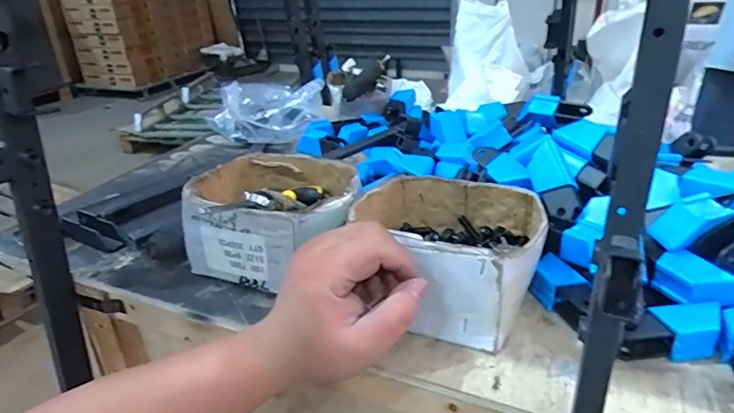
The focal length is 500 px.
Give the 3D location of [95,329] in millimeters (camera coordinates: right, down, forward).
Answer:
(-288, 131, 529)

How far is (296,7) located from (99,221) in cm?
55.6

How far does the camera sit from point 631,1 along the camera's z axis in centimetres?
239.8

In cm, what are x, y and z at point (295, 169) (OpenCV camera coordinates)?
(-7.8, -4.0, 54.9)

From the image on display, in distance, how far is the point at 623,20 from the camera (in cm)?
231.4

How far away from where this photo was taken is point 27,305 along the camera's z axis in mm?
1864

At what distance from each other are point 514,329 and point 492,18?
84.90 inches

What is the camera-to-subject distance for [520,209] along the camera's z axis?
0.461m

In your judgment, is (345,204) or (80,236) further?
(80,236)

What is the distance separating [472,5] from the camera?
238.9 centimetres

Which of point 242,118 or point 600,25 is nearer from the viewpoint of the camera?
point 242,118

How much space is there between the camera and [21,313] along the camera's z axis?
186.5 centimetres

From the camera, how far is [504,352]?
0.380 meters

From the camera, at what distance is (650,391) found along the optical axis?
34.2cm

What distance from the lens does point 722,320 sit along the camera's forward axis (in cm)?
36.7

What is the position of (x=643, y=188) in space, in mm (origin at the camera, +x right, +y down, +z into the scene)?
(133, -9, 239)

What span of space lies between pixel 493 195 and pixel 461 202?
0.111 ft

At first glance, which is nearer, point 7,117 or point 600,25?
point 7,117

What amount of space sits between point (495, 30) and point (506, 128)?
188.4 cm

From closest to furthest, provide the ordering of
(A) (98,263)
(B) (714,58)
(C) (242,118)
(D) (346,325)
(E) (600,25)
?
(D) (346,325), (A) (98,263), (C) (242,118), (B) (714,58), (E) (600,25)

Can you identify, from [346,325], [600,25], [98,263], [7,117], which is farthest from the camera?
[600,25]

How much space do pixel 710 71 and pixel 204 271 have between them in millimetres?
1180

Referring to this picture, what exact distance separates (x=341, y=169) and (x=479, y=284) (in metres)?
0.230
